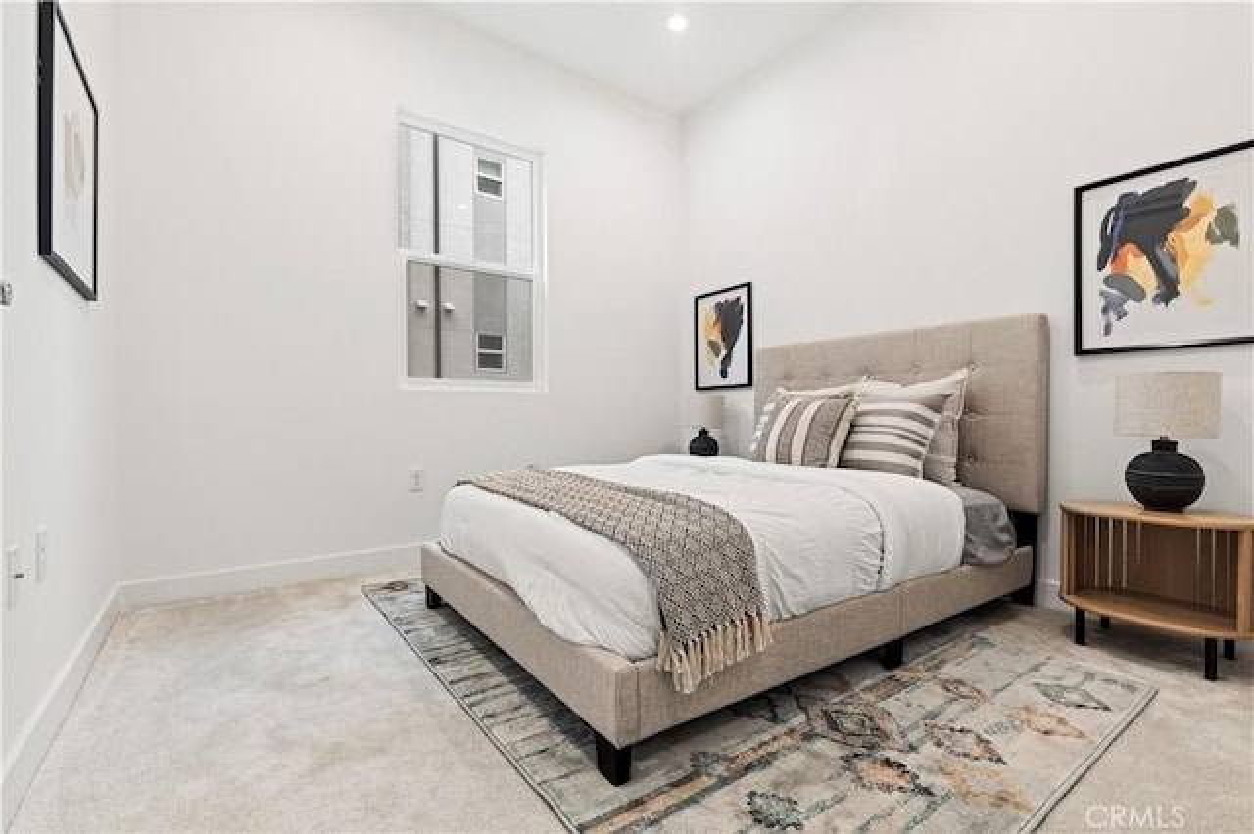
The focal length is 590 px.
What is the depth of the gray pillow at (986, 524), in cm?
245.3
